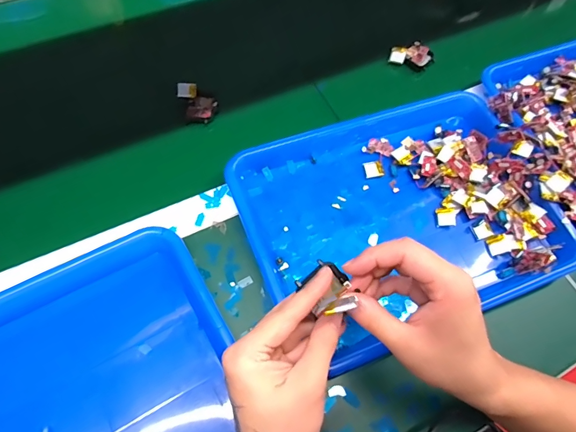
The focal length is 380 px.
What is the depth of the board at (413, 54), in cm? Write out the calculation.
Endpoints: (389, 56), (433, 55)
True size ≈ 6.3 cm
Apparent size = √((433 - 389)² + (56 - 55)²) = 44 px
Depth = focal length × true size / apparent size = 380 × 6.3 / 44 = 54.4 cm
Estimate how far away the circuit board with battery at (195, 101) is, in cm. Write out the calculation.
Endpoints: (195, 83), (195, 123)
True size ≈ 4.9 cm
Apparent size = 123 - 83 = 40 px
Depth = focal length × true size / apparent size = 380 × 4.9 / 40 = 46.6 cm
